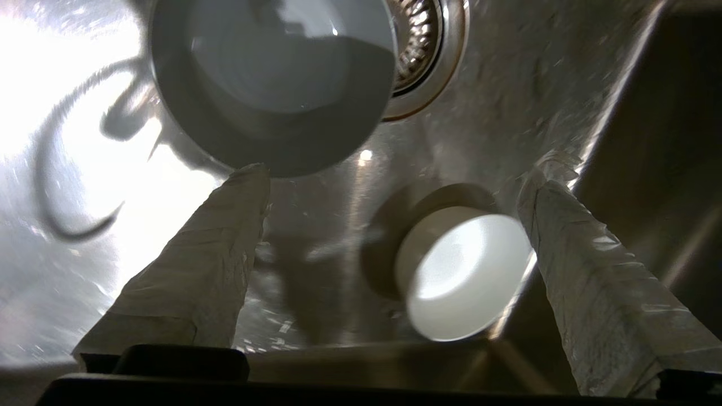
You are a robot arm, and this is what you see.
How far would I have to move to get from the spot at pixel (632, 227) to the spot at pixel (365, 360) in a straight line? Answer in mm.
266 millimeters

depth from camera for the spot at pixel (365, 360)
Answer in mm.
329 millimeters

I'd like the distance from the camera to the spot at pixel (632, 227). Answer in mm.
320 millimeters

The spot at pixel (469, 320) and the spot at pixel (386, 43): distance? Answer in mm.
251 millimeters

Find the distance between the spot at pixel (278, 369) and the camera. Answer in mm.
302 millimeters

